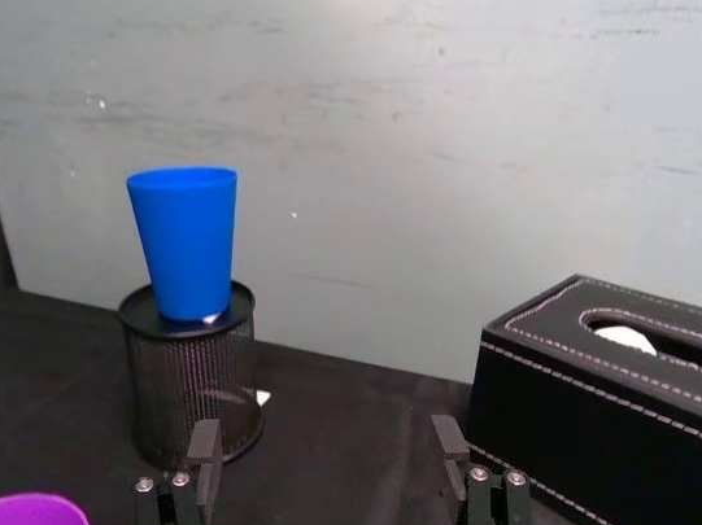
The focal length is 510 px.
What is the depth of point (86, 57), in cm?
77.3
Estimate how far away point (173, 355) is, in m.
0.290
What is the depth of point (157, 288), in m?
0.302
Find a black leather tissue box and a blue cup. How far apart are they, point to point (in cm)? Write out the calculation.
Black leather tissue box: at (594, 415), depth ≈ 25.7 cm
Blue cup: at (182, 205), depth ≈ 27.0 cm
Difference in the image plane ≈ 23.8 cm
Depth difference = 27.0 - 25.7 = 1.3 cm
Total distance = √(difference in the image plane² + depth difference²) = √(23.8² + 1.3²) = 23.8 cm
